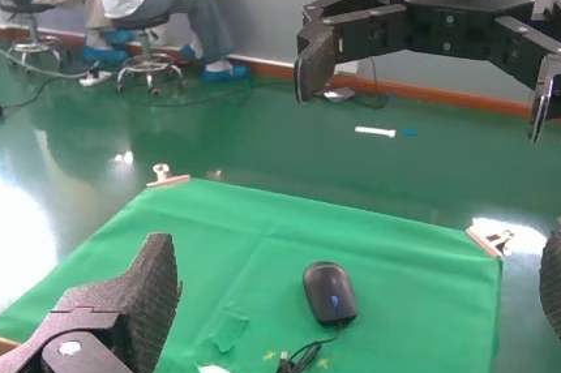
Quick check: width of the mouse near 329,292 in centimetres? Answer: 5.8
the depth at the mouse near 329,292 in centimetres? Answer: 71.7
